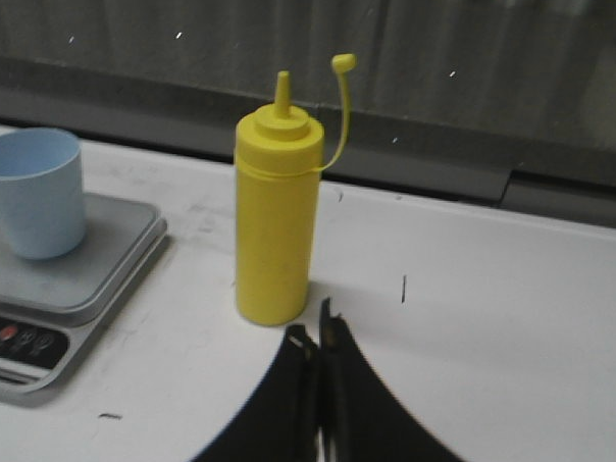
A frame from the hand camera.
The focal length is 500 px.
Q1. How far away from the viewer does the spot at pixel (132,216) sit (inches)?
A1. 18.3

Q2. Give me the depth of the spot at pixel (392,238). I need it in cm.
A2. 53.3

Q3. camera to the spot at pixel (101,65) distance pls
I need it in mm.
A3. 597

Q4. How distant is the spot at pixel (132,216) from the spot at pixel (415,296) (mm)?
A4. 272

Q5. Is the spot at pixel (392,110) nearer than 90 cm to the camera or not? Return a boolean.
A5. true

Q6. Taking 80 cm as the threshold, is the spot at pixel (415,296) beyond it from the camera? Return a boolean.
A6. false

